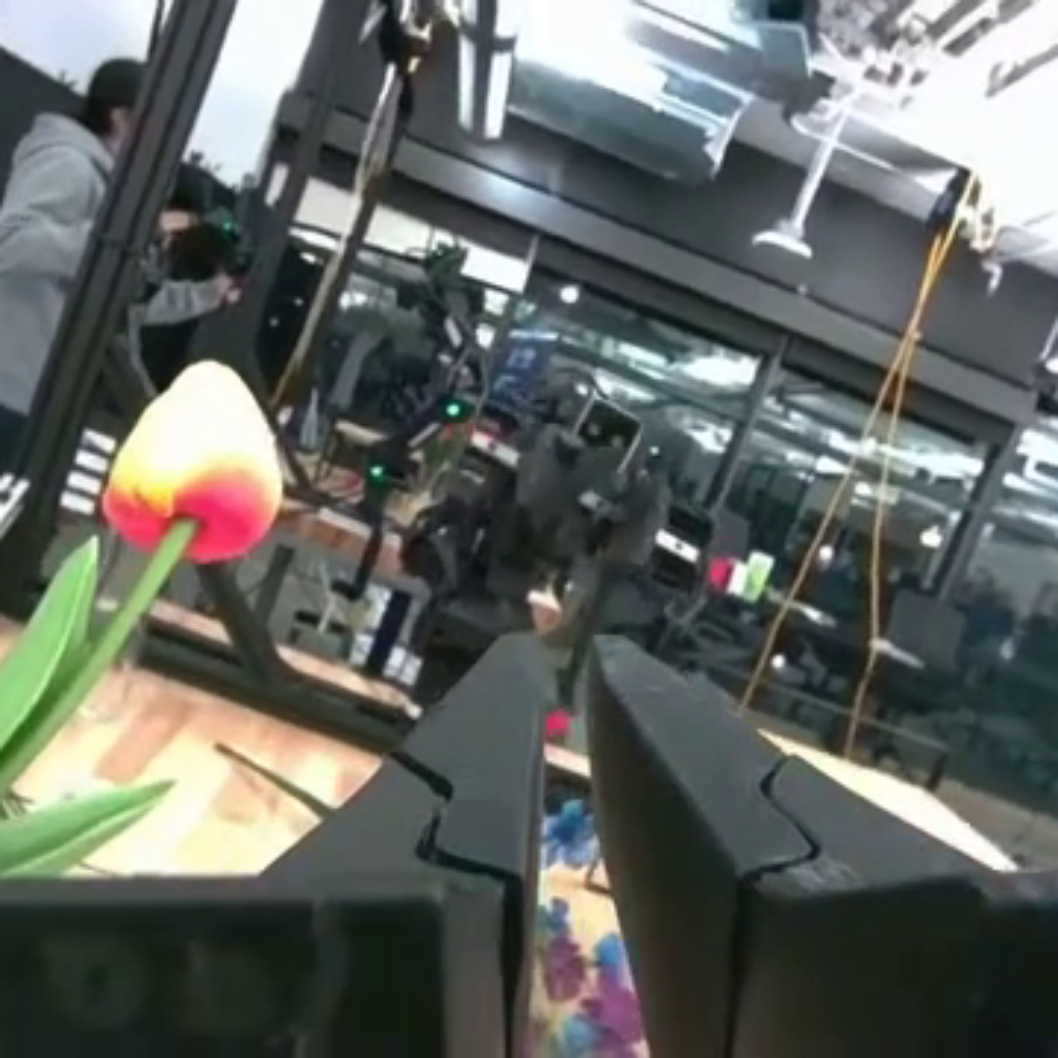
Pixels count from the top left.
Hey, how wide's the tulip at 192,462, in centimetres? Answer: Approximately 3.2 cm.
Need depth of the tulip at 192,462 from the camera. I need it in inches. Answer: Approximately 7.0 in.
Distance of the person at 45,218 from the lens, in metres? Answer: Approximately 1.885 m.
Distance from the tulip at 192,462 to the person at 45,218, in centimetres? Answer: Approximately 198.8 cm.
